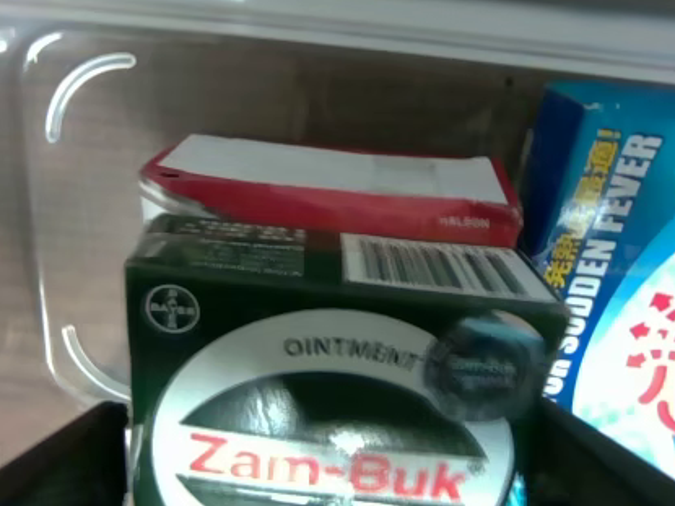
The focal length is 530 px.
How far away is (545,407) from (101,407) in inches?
2.88

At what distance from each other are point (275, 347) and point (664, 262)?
80mm

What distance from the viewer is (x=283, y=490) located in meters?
0.08

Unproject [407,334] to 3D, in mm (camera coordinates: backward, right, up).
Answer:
(-73, 9, -11)

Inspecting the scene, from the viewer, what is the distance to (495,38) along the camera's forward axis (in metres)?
0.12

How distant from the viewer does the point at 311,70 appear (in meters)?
0.12

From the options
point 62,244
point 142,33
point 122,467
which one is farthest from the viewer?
point 62,244

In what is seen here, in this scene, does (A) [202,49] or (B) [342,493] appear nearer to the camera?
(B) [342,493]

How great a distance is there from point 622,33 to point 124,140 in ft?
0.39

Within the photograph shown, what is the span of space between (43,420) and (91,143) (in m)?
0.10

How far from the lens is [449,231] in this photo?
0.309 ft

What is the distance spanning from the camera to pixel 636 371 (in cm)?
11.5

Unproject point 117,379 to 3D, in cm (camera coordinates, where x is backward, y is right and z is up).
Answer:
(-15.8, -6.7, -3.9)

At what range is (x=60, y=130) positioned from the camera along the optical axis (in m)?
0.13

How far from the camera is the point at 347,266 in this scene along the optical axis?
0.08 m

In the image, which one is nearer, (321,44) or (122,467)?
(122,467)

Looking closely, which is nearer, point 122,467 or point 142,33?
point 122,467

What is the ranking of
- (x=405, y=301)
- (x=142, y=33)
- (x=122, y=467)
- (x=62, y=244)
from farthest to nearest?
(x=62, y=244) → (x=142, y=33) → (x=122, y=467) → (x=405, y=301)

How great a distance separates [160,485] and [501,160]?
3.91 inches

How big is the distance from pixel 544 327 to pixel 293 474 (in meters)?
0.04

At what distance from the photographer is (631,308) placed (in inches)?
4.30

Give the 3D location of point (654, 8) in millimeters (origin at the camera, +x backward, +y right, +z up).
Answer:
(-114, 68, 52)

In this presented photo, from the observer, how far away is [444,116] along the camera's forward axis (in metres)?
0.12
